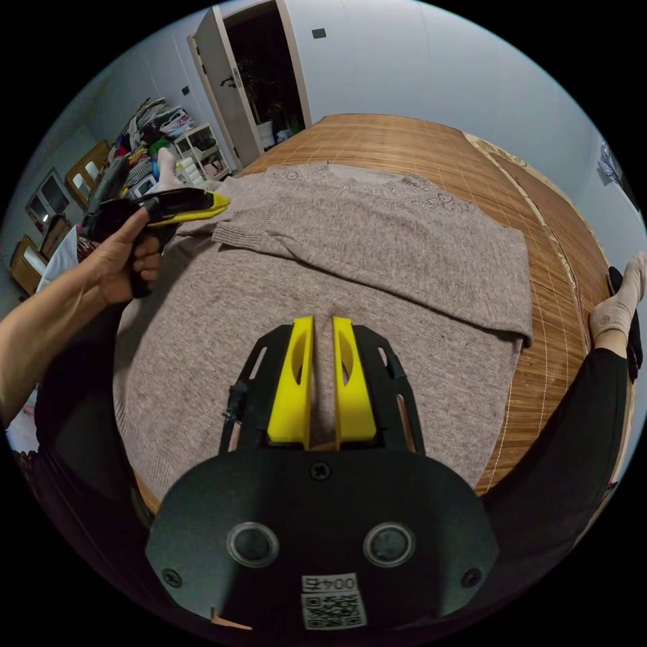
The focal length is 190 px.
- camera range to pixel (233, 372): 0.160 m.
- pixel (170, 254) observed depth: 0.250 m.
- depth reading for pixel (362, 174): 0.268 m.
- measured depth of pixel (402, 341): 0.151 m.
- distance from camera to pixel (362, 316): 0.164 m.
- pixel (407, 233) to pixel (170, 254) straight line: 0.369 m.
